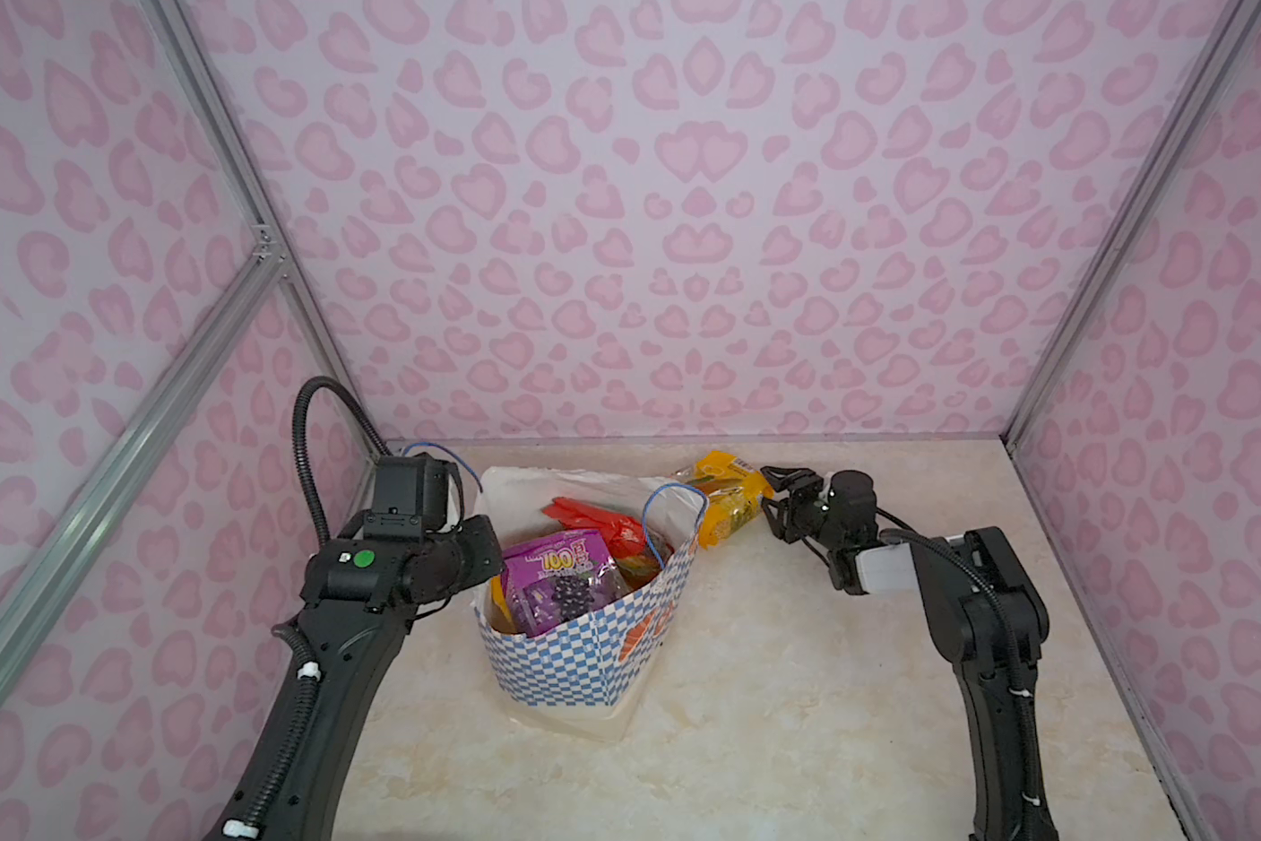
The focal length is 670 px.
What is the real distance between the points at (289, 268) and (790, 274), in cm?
72.8
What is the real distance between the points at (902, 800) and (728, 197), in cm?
82.9
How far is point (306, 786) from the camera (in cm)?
41.6
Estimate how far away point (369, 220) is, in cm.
94.2
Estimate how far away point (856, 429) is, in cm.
126.4
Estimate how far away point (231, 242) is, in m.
0.88
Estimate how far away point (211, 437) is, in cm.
84.3
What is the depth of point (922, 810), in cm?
83.6
